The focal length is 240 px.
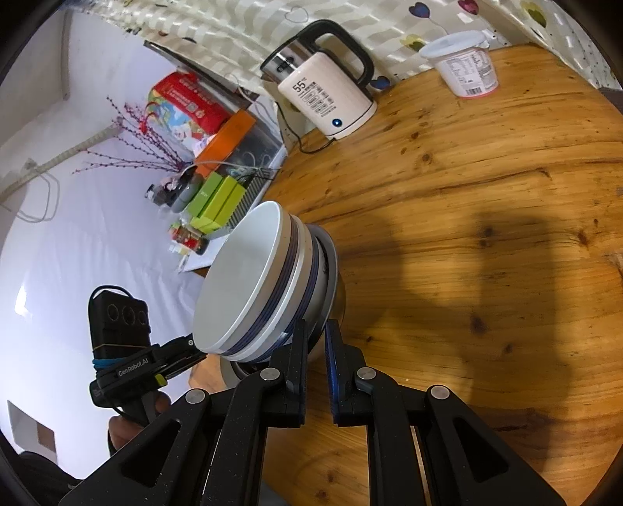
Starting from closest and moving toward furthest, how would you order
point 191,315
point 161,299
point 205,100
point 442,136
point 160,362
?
point 160,362 → point 442,136 → point 205,100 → point 161,299 → point 191,315

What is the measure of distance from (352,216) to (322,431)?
0.249m

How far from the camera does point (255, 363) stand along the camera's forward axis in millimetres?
133

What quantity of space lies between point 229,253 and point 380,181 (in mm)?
215

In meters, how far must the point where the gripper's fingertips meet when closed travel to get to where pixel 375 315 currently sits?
0.097

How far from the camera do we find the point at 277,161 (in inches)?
29.70

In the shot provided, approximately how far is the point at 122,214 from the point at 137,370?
1.208 metres

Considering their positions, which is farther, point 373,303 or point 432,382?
point 373,303

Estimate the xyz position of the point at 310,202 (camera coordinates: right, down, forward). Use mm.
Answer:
(-2, -108, 406)

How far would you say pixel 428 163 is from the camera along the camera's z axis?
24.5cm

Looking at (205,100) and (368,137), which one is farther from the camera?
(205,100)

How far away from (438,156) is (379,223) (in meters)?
0.115

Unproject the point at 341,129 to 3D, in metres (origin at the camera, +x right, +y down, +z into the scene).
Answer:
(0.064, -0.280, 0.440)

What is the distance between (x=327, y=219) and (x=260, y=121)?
0.649m

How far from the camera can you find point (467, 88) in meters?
0.218

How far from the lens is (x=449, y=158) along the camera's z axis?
0.731 feet

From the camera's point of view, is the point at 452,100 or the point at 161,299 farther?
the point at 161,299

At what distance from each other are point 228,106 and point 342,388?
0.944 meters

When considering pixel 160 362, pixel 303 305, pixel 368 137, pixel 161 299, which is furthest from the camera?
pixel 161 299

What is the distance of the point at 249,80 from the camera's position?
491mm

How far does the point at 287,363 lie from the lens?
0.087m

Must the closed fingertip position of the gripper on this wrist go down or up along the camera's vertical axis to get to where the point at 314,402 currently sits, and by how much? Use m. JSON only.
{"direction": "down", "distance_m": 0.096}

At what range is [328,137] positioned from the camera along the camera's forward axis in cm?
48.6

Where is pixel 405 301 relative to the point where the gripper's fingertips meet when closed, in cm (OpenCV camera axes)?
(7.9, -0.5, 6.3)

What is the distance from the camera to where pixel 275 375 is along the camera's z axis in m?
0.077

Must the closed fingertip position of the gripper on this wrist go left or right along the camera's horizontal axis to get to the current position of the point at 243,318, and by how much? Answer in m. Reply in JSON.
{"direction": "left", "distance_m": 0.034}

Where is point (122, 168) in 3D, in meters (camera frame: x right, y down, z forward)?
(-1.005, -0.511, 0.903)
